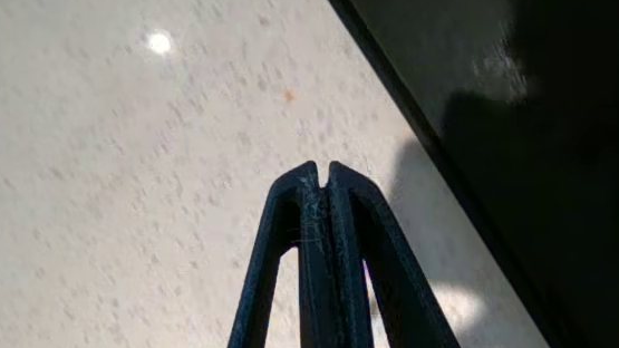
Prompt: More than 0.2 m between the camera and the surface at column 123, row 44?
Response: Yes.

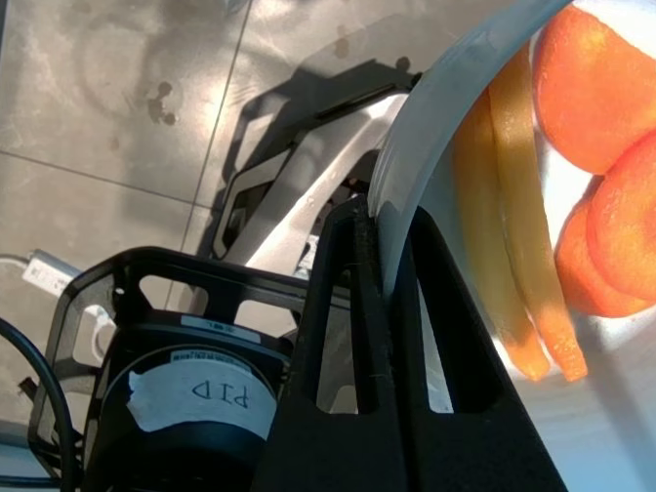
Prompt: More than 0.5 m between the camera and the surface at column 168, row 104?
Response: Yes.

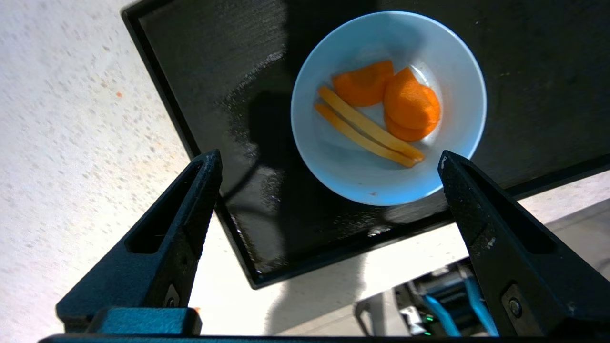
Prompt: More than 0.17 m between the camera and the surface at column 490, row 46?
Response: Yes.

